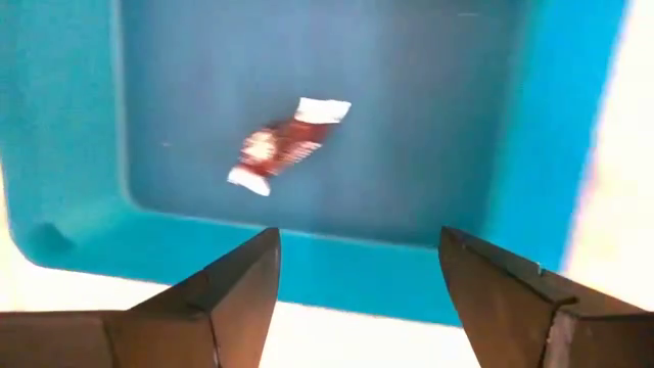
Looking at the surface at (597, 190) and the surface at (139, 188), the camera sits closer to the surface at (597, 190).
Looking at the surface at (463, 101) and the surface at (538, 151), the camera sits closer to the surface at (538, 151).
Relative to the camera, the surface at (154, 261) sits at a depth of 181 mm.
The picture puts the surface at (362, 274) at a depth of 178 mm.
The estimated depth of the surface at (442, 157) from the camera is 194 mm.
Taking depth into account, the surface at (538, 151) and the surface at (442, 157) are 50 mm apart.
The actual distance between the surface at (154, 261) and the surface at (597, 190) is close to 254 mm.
